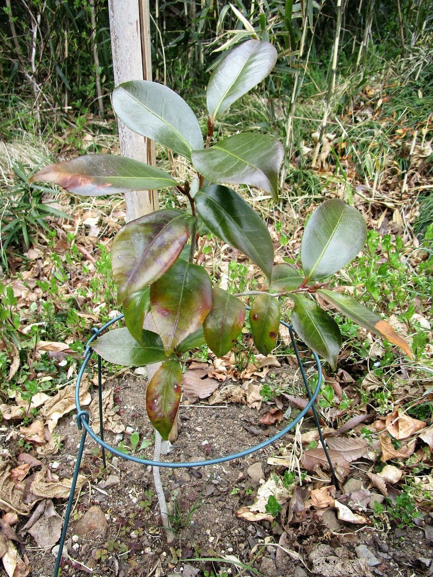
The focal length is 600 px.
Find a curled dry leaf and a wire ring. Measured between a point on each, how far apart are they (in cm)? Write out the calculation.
Curled dry leaf: pixel (262, 501), depth ≈ 57.2 cm
Wire ring: pixel (181, 465), depth ≈ 43.1 cm
Offset in the image plane ≈ 10.4 cm
Depth offset = 57.2 − 43.1 = 14.1 cm
Distance = √(offset in the image plane² + depth offset²) = √(10.4² + 14.1²) = 17.5 cm
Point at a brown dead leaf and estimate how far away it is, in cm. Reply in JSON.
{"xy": [54, 485], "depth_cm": 59.6}
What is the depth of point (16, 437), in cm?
65.5
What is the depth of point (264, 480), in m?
0.60
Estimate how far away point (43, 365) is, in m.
0.73
